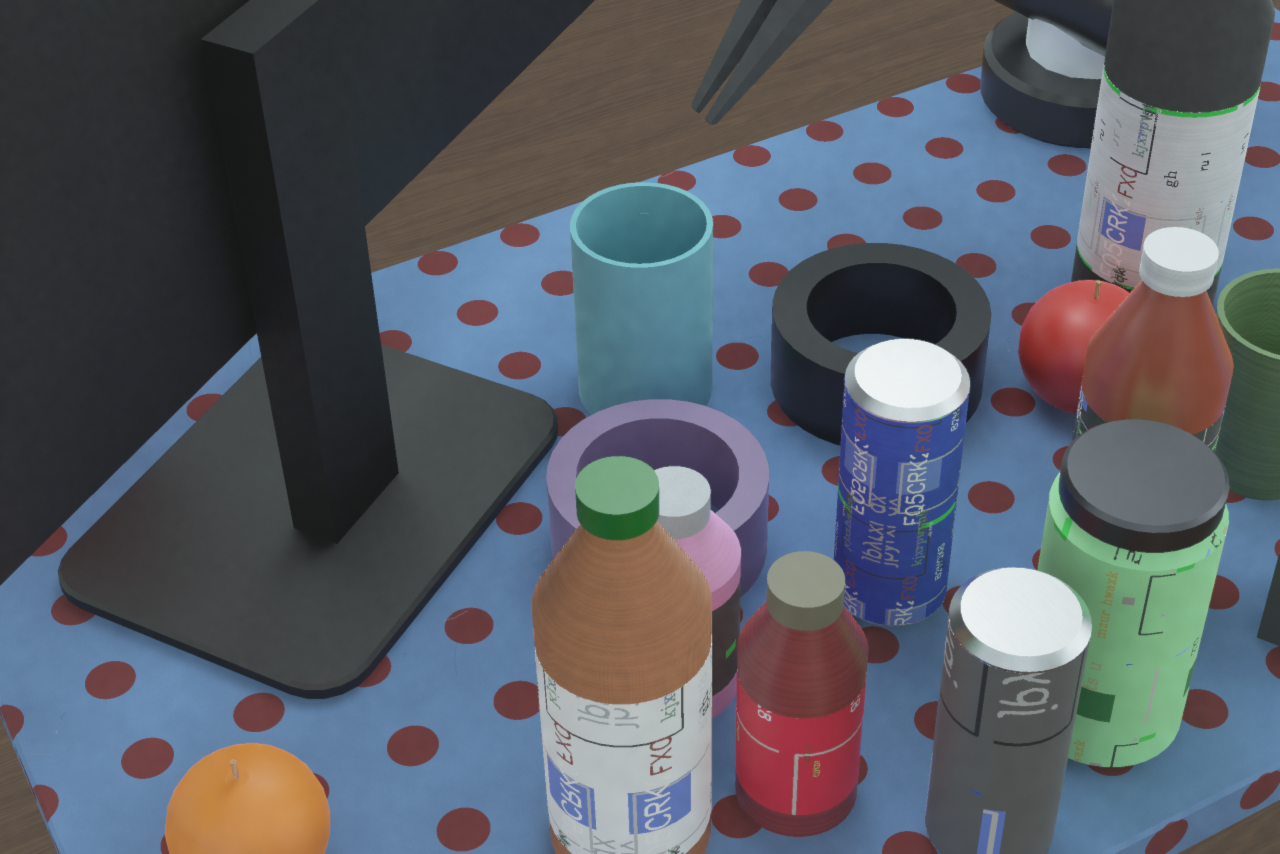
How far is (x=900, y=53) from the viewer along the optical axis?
272.9 centimetres

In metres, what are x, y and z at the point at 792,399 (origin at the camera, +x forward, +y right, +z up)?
(1.036, 0.077, 0.014)

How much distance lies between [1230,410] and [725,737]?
0.956 ft

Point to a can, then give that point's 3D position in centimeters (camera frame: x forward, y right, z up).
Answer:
(1005,712), at (76.3, 13.7, -10.7)

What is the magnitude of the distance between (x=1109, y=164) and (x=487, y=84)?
1.033 feet

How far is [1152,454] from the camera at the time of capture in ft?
2.65

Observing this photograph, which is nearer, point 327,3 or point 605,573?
point 605,573

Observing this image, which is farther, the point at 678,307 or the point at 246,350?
the point at 246,350

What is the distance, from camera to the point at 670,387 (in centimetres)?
102.5

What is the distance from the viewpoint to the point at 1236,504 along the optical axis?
994 millimetres

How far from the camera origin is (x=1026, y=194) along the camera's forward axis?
1188mm

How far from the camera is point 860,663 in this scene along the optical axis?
0.80 metres

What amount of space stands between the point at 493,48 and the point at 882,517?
320mm

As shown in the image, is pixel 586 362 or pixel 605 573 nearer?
pixel 605 573

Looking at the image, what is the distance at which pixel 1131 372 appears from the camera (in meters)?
0.85

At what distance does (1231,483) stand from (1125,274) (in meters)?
0.13

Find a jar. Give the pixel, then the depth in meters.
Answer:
(1136, 577), 0.792 meters

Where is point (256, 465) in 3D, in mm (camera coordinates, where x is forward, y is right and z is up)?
(1015, -191, -19)

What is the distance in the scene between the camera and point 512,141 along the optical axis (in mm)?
2594
